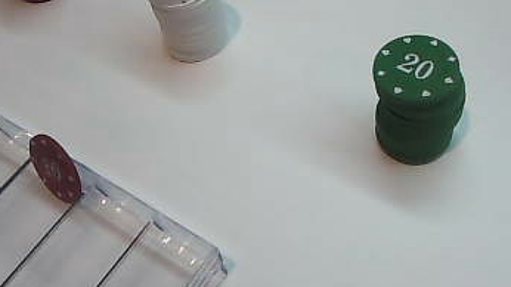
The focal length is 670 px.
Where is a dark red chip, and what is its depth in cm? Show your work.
Location: (55, 167)
Edges: (34, 136), (77, 201)
Size in the image = sqrt((77 - 34)^2 + (201 - 136)^2) = 78 px
Physical size: about 3.9 cm
Distance from the camera = focal length * physical size / size in the image = 670 * 3.9 / 78 = 33.5 cm
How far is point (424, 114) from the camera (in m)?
0.301
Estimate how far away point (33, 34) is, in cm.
42.9
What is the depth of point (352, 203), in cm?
32.8
